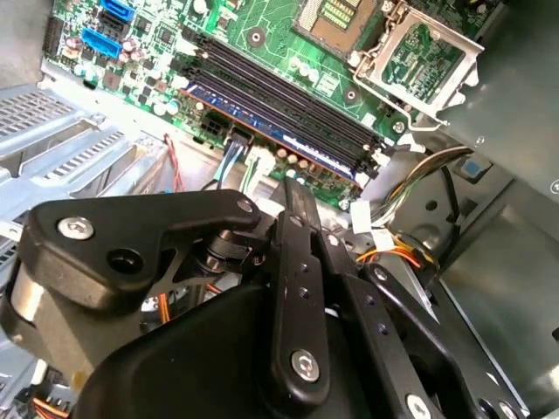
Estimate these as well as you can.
[request] Are the camera and the ram at (276,132) more than 10 cm apart? Reply YES or NO.
[reply] YES
[request] Could you work out the distance between the ram at (276,132) and point (48,104) in centimetres? Answer in a sentence.
[reply] The real-world distance between the ram at (276,132) and point (48,104) is approximately 15.2 cm.
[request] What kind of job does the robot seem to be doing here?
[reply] Working on a computer's memory
[request] Of point (286,150) and point (389,338), which sits deeper in the scene? Answer in a sentence.
[reply] Checking point (286,150) against point (389,338), the farther from the camera turns out to be point (286,150).
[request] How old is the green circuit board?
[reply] Can't tell from the photo.
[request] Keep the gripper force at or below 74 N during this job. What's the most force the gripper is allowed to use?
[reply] 74 N
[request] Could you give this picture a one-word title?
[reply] Motherboard
[request] quick check: point (315,43) or point (44,187) closer to cam? Answer in a sentence.
[reply] In the depth comparison of point (315,43) and point (44,187), the closer one is point (44,187).
